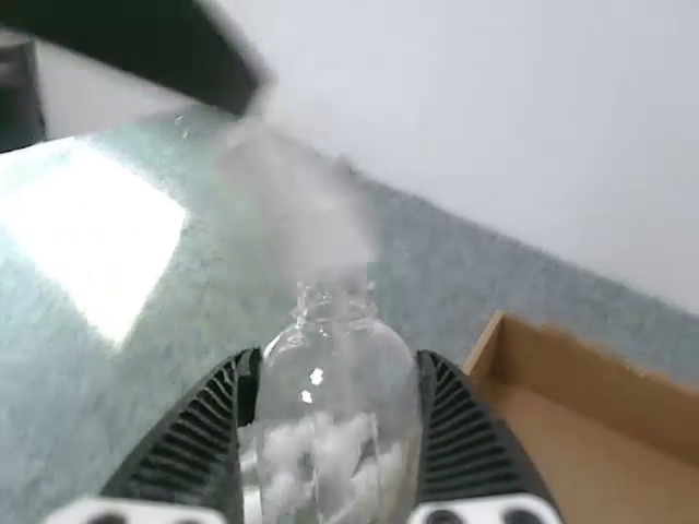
- Tell me how far it is between the point at (102,435) and the point at (567,126). In mm, please. Return JSON.
- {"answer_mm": 452}
- How far off is the point at (509,151) from whoever took this picture? In mm, please. Return JSON.
- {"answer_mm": 518}
- Is it the point at (567,126) or the point at (105,443) that's farther from the camera? Return JSON.
- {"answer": "point at (567,126)"}
- Does the camera see the point at (102,435) at a greater distance than the point at (603,21)? Return JSON.
- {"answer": false}
- Tell me how far it is between the point at (603,21) and the point at (211,417). In mm, please. Return JSON.
- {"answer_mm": 451}
- Compute the depth of the point at (211,417) in camera coordinates. In mm, please. Return JSON.
- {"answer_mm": 99}
- Determine the distance from the point at (357,120) to the point at (509,151). In mm, please. Return JSON.
- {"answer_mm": 200}
